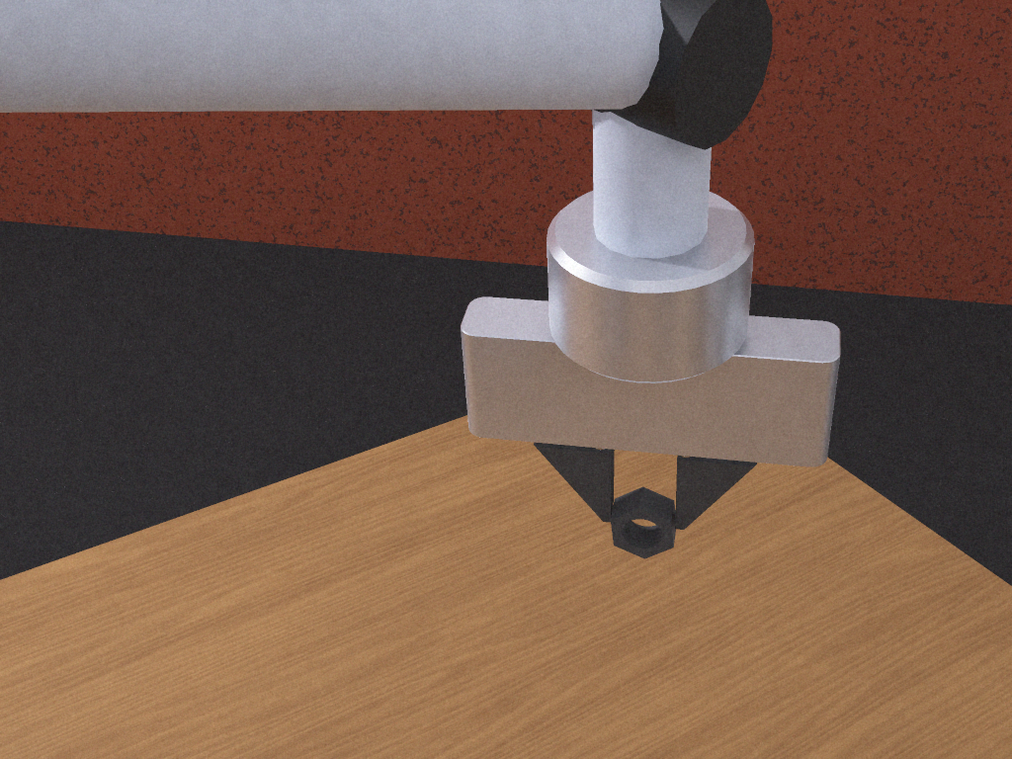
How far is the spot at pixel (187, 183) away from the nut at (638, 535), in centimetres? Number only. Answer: 225.0
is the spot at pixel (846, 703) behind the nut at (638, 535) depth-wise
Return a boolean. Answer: True
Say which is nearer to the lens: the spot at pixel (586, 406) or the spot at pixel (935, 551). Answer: spot at pixel (586, 406)
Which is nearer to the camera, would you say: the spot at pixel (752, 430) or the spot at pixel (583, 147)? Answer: spot at pixel (752, 430)
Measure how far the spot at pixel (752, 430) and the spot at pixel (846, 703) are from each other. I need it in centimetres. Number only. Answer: 37.4
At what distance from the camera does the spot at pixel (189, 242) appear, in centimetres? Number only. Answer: 272.9
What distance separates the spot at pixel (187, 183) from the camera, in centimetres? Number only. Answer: 268.7
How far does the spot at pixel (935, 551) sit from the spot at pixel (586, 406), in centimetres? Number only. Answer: 51.4
